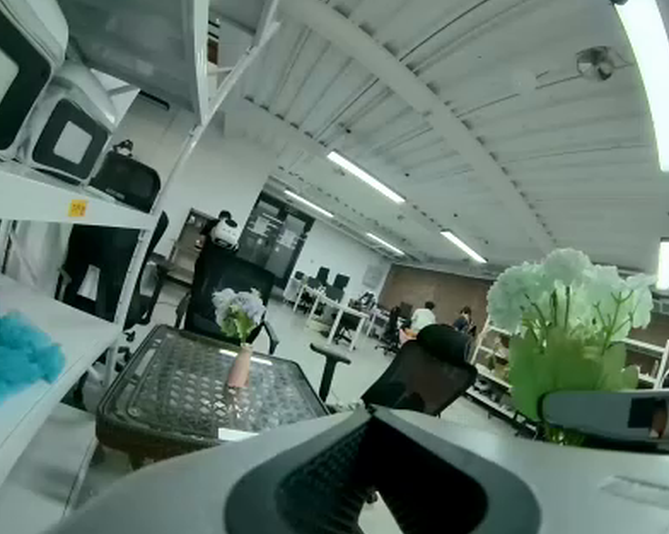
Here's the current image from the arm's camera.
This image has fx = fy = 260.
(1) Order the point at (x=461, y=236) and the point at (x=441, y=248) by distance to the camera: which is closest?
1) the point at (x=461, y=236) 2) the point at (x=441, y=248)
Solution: 1
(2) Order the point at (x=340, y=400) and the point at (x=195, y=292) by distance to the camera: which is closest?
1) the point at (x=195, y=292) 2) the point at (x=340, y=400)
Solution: 1
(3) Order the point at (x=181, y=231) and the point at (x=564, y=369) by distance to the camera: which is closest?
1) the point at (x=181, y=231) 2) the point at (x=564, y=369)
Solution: 2
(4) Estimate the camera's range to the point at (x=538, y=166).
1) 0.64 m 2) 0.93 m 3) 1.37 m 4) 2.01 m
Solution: 4
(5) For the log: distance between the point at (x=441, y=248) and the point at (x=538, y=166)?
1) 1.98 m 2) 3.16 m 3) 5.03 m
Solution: 2
